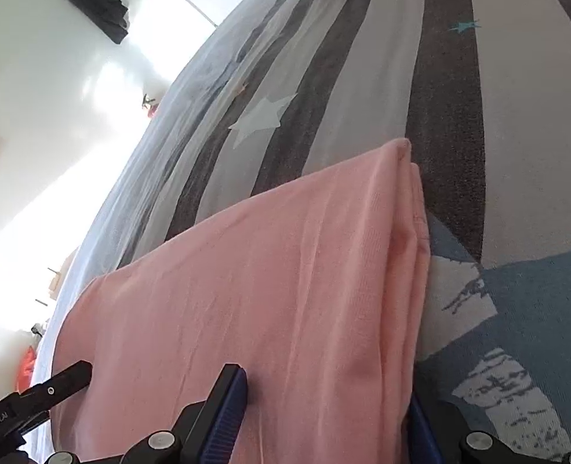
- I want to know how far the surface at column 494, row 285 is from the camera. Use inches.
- 3.8in
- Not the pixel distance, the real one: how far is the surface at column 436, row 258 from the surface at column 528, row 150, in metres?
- 0.057m
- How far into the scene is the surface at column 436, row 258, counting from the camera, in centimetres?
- 11.7cm
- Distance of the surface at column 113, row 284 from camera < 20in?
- Yep
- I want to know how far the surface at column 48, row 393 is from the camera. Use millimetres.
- 194mm
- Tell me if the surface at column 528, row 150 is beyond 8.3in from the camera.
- Nope
